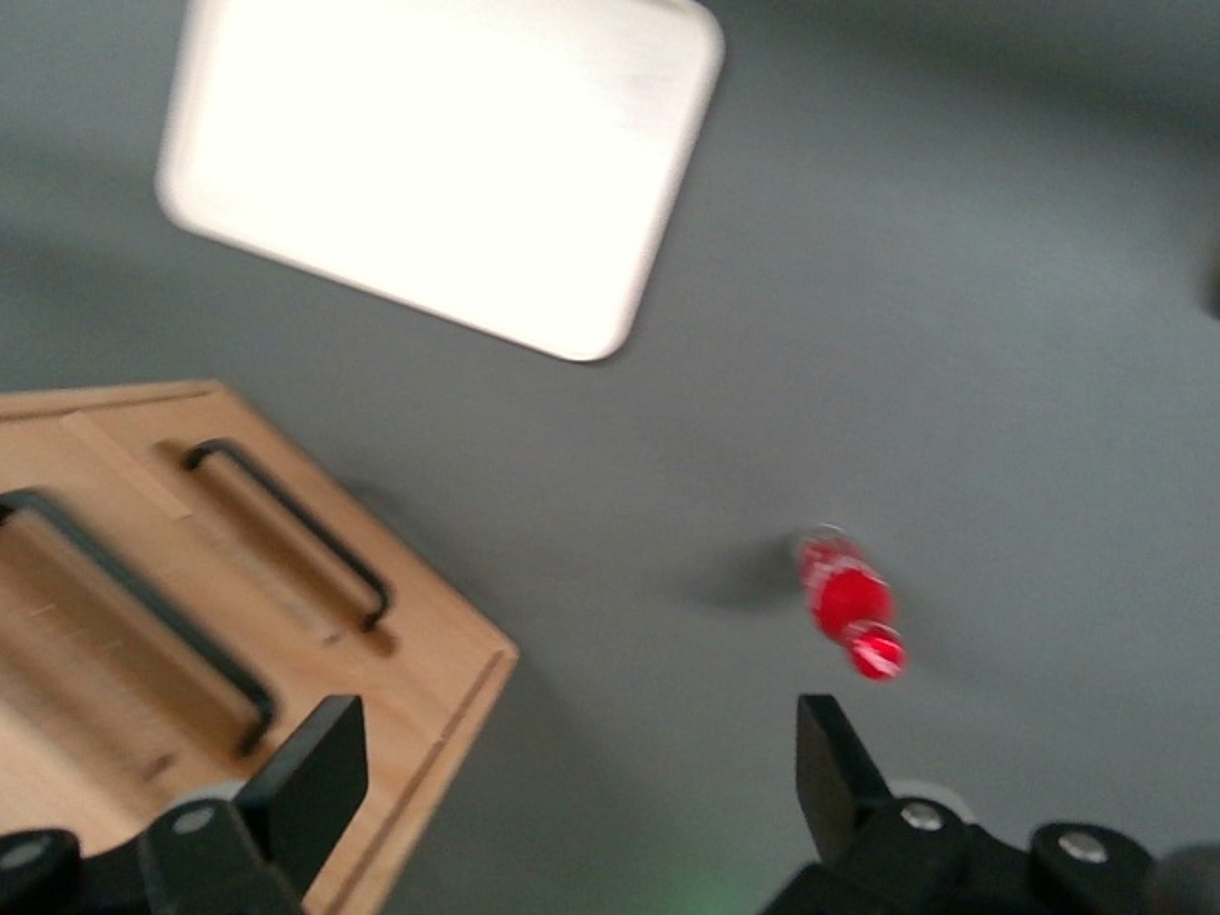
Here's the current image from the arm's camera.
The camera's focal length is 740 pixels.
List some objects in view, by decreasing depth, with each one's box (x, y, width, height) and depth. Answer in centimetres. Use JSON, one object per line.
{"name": "white rectangular tray", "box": [158, 0, 564, 360], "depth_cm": 56.1}
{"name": "red bottle", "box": [797, 526, 108, 155], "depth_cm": 47.0}
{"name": "wooden drawer box", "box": [0, 381, 517, 534], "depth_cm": 40.8}

